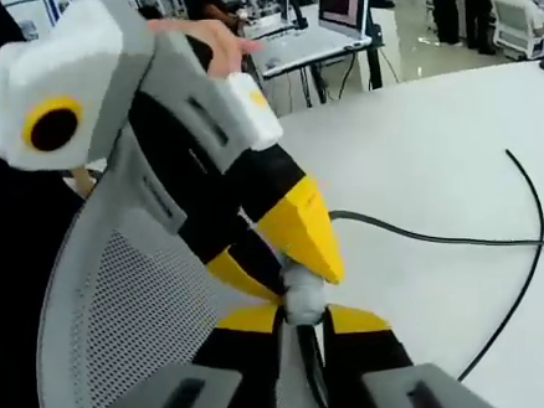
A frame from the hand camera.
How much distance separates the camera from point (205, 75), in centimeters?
9.2 cm

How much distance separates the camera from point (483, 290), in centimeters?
21.7 cm

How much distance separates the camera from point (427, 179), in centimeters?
35.3 cm

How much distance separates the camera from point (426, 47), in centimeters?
249.5 cm

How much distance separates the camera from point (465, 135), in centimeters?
38.2 cm

